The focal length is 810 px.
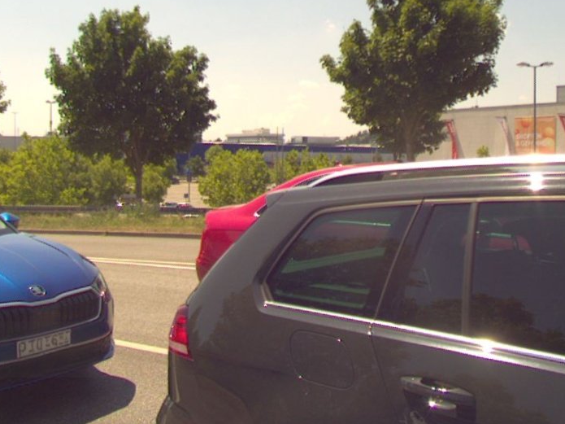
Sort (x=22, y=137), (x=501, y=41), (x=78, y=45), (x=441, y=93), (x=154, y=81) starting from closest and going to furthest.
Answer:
(x=441, y=93)
(x=501, y=41)
(x=154, y=81)
(x=78, y=45)
(x=22, y=137)

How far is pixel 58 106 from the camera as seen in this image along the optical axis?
35.1 metres

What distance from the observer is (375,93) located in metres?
24.0

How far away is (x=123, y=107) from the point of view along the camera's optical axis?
114 feet

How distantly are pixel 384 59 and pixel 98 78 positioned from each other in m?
14.7

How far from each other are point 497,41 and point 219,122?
45.4 ft

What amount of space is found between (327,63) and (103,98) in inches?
491

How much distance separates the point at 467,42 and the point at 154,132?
594 inches

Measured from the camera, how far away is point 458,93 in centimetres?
2386

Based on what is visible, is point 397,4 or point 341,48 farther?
point 397,4

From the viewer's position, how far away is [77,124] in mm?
34462

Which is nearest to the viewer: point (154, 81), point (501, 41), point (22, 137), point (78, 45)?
point (501, 41)

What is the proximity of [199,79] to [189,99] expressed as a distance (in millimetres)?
1057

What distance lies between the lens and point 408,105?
81.9 ft

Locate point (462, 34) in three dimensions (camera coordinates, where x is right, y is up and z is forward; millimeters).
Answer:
(5212, 4997, 23286)

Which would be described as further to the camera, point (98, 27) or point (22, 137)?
point (22, 137)

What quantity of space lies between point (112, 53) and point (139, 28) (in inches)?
86.9

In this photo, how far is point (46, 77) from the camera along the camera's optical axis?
33.6 meters

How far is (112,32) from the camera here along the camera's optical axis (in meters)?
33.7

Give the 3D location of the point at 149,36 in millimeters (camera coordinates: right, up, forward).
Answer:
(-6047, 7748, 36415)

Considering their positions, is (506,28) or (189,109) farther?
(189,109)

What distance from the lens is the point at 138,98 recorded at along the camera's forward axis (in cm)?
3315

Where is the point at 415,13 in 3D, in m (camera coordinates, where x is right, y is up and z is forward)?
(3.82, 5.57, 23.12)
